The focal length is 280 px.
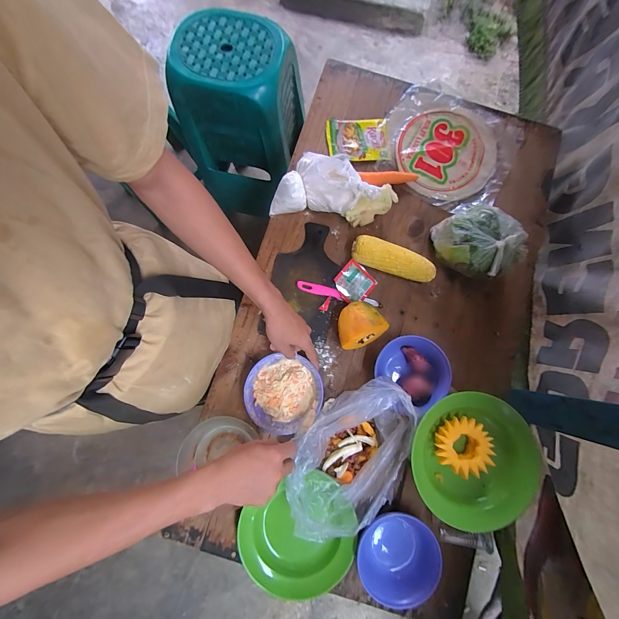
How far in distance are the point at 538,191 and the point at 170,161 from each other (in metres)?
0.84

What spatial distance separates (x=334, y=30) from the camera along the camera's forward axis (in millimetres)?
1788

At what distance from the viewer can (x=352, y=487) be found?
0.52 m

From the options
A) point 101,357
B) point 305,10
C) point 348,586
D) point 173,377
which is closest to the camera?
point 101,357

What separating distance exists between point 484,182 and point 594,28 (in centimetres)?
63.5

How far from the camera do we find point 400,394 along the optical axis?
49.3cm

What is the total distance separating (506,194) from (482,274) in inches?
12.68

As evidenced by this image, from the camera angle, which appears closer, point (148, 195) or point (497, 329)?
point (148, 195)

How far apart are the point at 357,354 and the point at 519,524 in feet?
2.05

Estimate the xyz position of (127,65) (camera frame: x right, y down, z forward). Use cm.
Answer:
(-16.5, -22.0, 25.5)

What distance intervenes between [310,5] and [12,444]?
3050 millimetres

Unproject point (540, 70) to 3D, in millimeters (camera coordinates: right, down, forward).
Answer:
(760, -785, 927)

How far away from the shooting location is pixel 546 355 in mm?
732

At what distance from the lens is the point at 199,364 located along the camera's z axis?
47.6cm

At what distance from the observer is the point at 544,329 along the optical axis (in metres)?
0.77

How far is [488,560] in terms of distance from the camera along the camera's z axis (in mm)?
1581

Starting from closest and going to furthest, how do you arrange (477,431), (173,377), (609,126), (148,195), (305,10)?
(148,195) < (173,377) < (477,431) < (609,126) < (305,10)

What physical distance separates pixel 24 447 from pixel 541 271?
2.35 m

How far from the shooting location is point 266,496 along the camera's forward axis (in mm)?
387

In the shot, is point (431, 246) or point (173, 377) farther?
point (431, 246)

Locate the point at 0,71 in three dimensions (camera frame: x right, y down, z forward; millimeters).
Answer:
(-183, -141, 167)

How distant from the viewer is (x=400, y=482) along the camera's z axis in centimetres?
58.2
